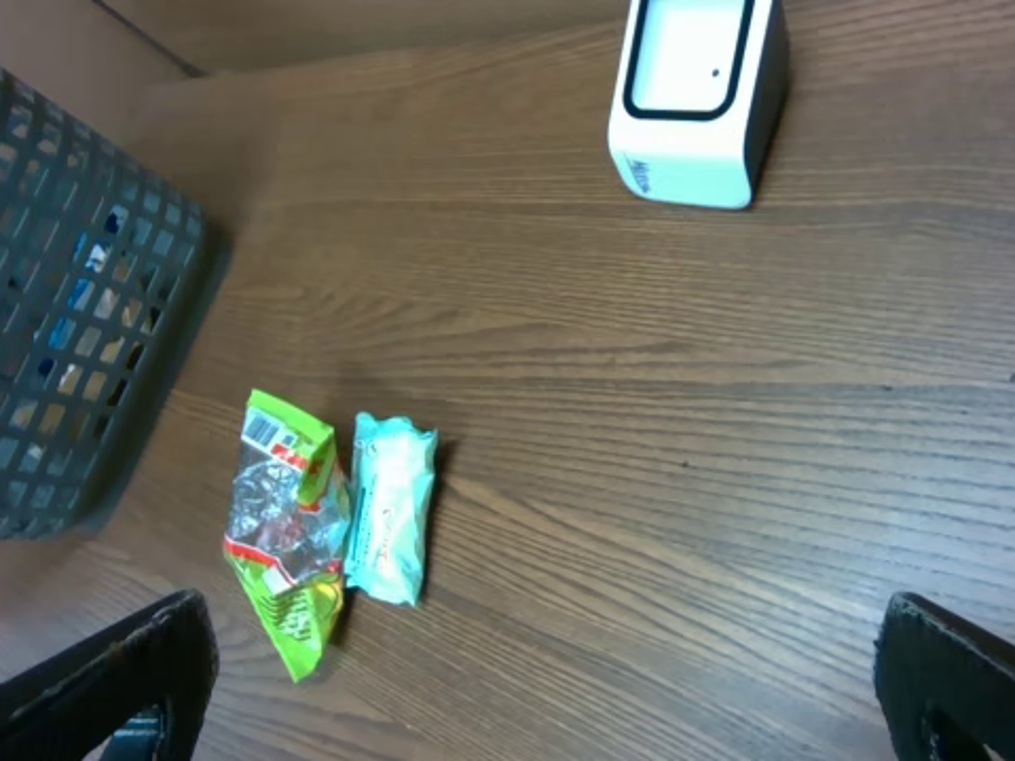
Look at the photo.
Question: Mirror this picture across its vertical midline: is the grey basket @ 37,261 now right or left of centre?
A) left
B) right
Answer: B

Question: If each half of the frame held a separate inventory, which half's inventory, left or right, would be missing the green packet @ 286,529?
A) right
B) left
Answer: A

